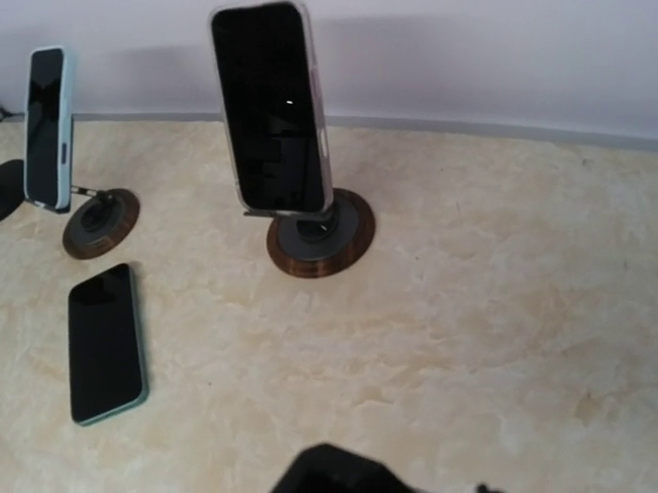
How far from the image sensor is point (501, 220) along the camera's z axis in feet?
1.321

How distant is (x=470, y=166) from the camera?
446mm

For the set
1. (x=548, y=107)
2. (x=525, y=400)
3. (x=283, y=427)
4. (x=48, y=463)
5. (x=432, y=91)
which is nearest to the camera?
(x=525, y=400)

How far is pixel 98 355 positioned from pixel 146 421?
8.0 centimetres

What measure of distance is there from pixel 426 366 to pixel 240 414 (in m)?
0.135

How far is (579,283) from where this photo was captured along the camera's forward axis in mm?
351

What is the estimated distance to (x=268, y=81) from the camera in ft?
1.113

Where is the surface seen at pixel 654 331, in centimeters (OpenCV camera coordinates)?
(22.1, 5.6, 31.4)

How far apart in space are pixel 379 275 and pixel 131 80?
44.1 cm

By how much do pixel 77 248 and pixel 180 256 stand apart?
0.420ft

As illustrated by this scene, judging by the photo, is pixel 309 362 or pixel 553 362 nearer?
pixel 553 362

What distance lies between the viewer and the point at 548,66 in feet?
1.352

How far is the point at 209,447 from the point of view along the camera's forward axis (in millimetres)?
350

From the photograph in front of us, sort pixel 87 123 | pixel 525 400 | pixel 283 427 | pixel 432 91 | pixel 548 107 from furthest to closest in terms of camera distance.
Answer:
pixel 87 123 > pixel 432 91 > pixel 548 107 > pixel 283 427 > pixel 525 400

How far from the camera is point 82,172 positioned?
2.004 ft

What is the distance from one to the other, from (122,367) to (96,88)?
44.5 centimetres

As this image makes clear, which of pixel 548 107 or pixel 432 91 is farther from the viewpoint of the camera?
pixel 432 91

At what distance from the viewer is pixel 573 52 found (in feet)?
1.288

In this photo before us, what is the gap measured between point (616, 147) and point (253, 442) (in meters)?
0.381

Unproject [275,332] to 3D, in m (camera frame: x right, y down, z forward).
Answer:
(-0.037, 0.065, 0.396)

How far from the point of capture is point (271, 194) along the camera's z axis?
1.246 ft

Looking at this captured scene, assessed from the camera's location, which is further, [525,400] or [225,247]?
[225,247]

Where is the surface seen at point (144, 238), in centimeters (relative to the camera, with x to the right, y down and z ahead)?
(-17.7, -0.8, 50.2)
